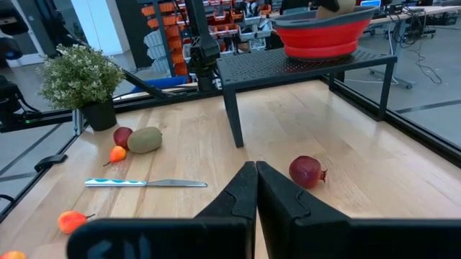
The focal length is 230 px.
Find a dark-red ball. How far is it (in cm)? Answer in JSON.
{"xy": [306, 170], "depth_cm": 33.6}
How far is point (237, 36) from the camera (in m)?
2.40
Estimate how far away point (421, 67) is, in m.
3.16
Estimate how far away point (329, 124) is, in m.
0.51
